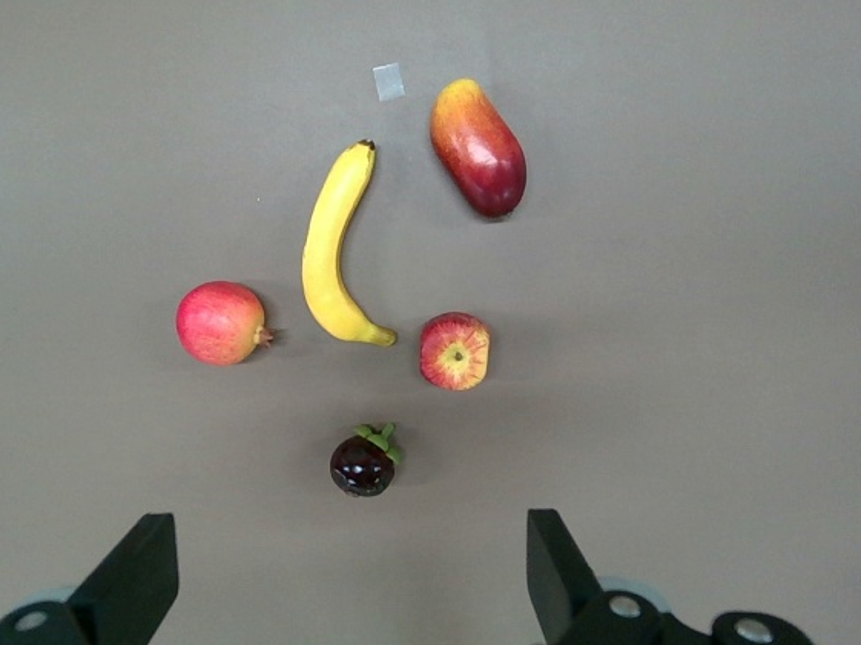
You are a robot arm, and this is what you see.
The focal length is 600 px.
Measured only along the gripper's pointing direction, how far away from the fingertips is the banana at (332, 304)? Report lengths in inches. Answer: 14.9 inches
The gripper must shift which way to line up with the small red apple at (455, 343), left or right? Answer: right
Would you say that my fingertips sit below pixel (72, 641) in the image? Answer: no
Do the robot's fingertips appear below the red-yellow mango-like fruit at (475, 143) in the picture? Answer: yes
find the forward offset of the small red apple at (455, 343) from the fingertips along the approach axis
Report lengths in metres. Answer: 0.347 metres
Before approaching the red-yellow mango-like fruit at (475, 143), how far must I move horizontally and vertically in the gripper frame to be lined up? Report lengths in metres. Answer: right by 0.077 metres, up by 0.162 metres
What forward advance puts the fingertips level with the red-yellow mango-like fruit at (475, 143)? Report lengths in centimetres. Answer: 34.0 centimetres
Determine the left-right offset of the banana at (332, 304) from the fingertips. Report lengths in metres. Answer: left by 0.045 metres
